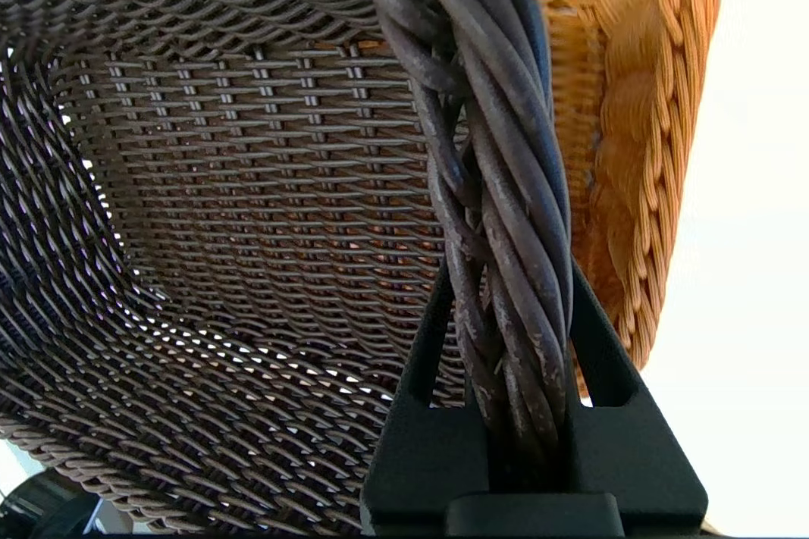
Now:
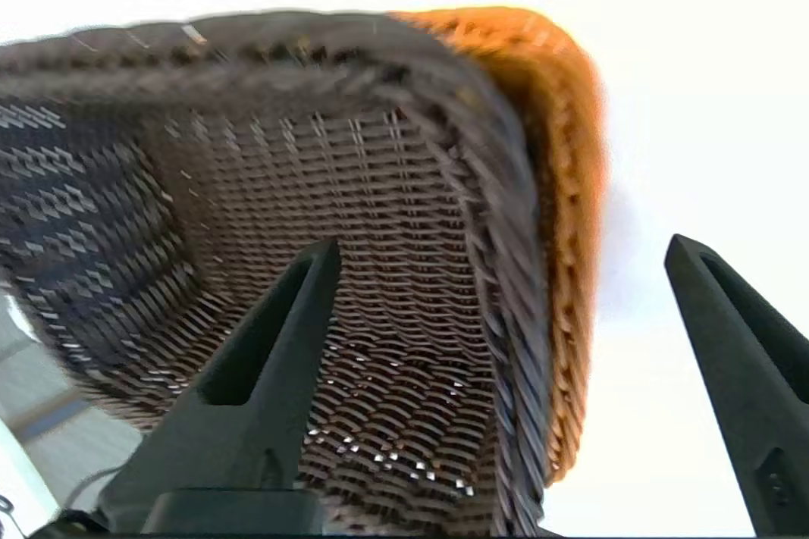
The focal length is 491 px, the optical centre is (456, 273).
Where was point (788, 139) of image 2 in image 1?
out of view
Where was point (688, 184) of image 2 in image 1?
[737, 80]
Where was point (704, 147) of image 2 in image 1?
[758, 37]
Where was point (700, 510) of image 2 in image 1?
[727, 431]
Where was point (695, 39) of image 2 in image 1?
out of view
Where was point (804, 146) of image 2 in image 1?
out of view
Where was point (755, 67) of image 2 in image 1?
out of view
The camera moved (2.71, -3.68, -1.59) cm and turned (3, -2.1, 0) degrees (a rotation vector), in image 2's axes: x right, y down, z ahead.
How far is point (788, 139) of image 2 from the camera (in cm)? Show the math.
In image 1: out of view, so can't triangulate
Estimated depth ~ 23.7 cm
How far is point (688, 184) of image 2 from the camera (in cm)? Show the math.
In image 1: (737, 80)
Lens distortion: small
Corrected for the turn = (737, 80) rotated by (-3, 2.1, 0) degrees = (756, 105)
Disparity in y = 105 - 184 = -79 px
Pixels from centre = 105 - 273 = -168 px
Depth = (focal length * move down - pixels from centre * move ahead) / disparity = (491 * (-3.68) - (-168) * (-1.59)) / (-79) = (-1806.88 - 267.12) / (-79) = -2074 / (-79) = 26.3 cm
